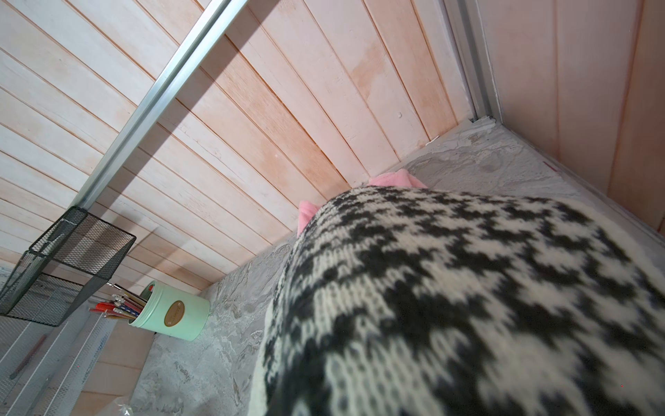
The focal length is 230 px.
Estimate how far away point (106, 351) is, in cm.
75.2
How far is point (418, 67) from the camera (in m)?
0.37
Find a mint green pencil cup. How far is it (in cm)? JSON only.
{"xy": [174, 314], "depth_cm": 57.9}
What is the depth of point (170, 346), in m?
0.70
